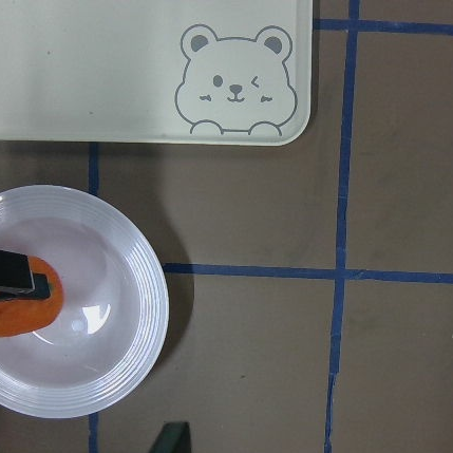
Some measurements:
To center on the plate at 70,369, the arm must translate left.
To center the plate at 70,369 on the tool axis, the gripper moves 24.1 centimetres to the left and 9.2 centimetres down.
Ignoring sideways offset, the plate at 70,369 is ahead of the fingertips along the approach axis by 31.7 centimetres.
